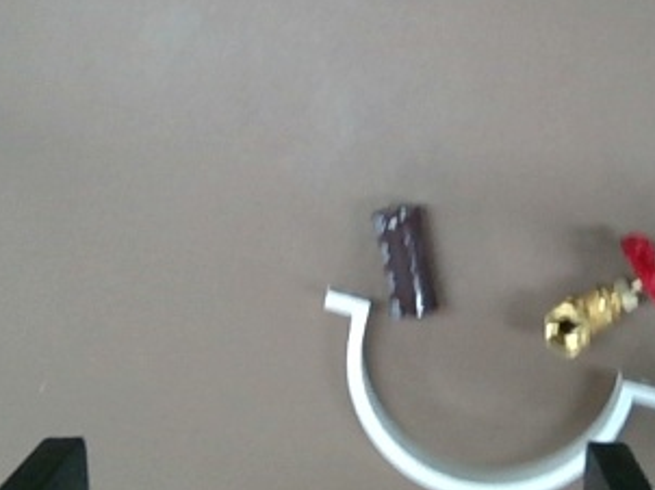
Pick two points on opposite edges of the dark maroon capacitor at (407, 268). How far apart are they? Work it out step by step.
Physical size ≈ 6.4 cm
Opposite edges: (397, 205), (416, 318)
Size in pixels = sqrt((416 - 397)^2 + (318 - 205)^2) = 115 px
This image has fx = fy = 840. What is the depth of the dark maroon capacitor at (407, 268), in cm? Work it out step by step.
Distance from the camera = focal length * physical size / size in pixels = 840 * 6.4 / 115 = 46.7 cm
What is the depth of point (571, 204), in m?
0.486
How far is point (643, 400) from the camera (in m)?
0.464
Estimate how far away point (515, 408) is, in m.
0.494
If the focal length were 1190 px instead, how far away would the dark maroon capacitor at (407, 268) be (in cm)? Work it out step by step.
Distance from the camera = focal length * physical size / size in pixels = 1190 * 6.4 / 115 = 66.2 cm
